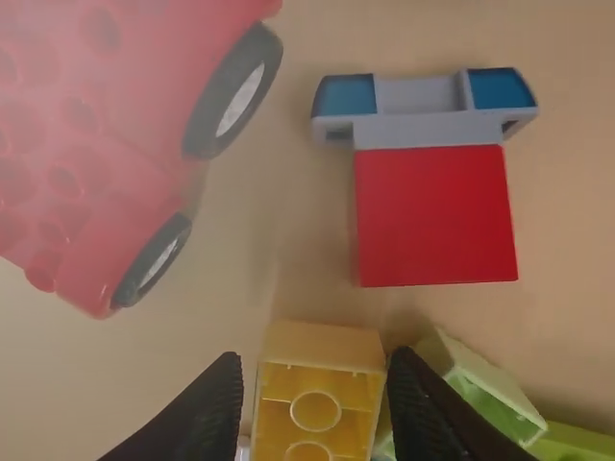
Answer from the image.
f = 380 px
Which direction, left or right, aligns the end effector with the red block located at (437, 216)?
right

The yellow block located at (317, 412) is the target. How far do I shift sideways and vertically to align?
0.0 cm left; 1.2 cm down

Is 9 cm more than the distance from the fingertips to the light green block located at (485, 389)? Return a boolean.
true

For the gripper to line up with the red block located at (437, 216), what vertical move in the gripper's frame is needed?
4.1 cm up

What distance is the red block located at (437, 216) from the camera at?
7.9 cm

